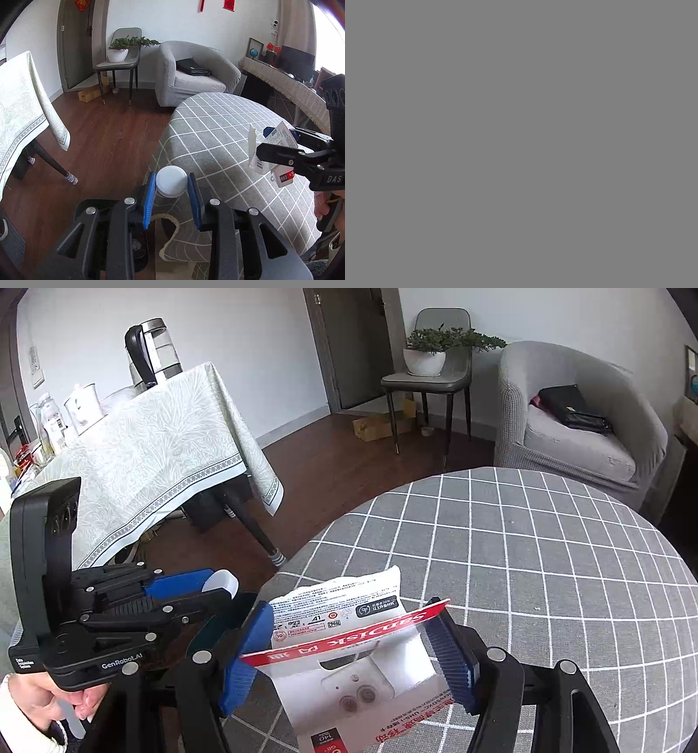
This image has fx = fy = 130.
What's the camera depth reading for the potted plant at (121, 52) in inches? Roughly is fine. Don't use digits. Thirty-nine inches.
What's the camera depth reading for the white ribbed bottle cap at (171, 184) in inches? Roughly is fine. Don't use digits. Five inches.
What's the camera depth reading for the grey armchair at (197, 82) in inches? Roughly is fine. Don't use digits. Thirty-eight inches.
What's the camera depth reading for the round grey checked table at (215, 133) in inches? Roughly is fine. Don't use digits. Nine inches.
